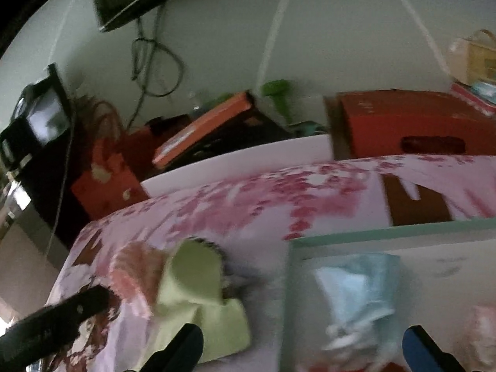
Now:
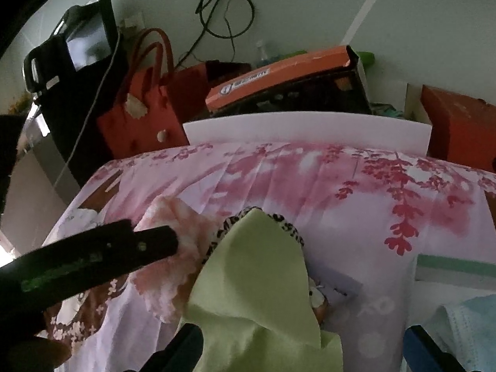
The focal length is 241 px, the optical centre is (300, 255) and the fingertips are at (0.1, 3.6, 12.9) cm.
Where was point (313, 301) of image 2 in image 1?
[223, 284]
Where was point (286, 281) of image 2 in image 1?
[208, 277]
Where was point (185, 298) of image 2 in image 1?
[154, 301]
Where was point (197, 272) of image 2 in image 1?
[160, 285]
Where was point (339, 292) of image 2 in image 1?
[244, 277]
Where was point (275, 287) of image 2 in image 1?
[199, 280]
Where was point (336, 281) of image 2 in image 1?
[244, 272]
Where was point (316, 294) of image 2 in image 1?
[226, 280]
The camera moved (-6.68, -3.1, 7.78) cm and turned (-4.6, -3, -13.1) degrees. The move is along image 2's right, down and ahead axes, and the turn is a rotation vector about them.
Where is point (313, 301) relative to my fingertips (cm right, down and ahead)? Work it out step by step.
Match in image 1: (223, 284)
Lens distortion: too large to triangulate
Depth by eye ≈ 13.3 cm
Right of the camera = (x - centre x) * depth / focal length = (313 - 300) * 13.3 / 241 = 0.7 cm
Down from the camera = (y - centre y) * depth / focal length = (301 - 255) * 13.3 / 241 = 2.5 cm
From the fingertips = (right, down, depth) - fingertips = (0.7, 2.5, 13.3) - (0.1, 3.6, 12.9) = (0.6, -1.1, 0.4) cm
Between the fingers? maybe
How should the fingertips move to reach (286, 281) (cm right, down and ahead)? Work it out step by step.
Match in image 1: (208, 277)
Lens distortion: too large to triangulate
Depth by eye ≈ 13.2 cm
Right of the camera = (x - centre x) * depth / focal length = (286 - 300) * 13.2 / 241 = -0.8 cm
Down from the camera = (y - centre y) * depth / focal length = (281 - 255) * 13.2 / 241 = 1.4 cm
From the fingertips = (right, down, depth) - fingertips = (-0.8, 1.4, 13.2) - (0.1, 3.6, 12.9) = (-0.9, -2.2, 0.3) cm
Between the fingers? no
